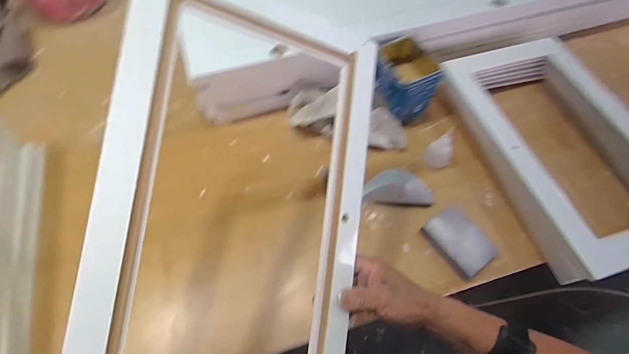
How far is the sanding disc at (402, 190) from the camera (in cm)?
55.5
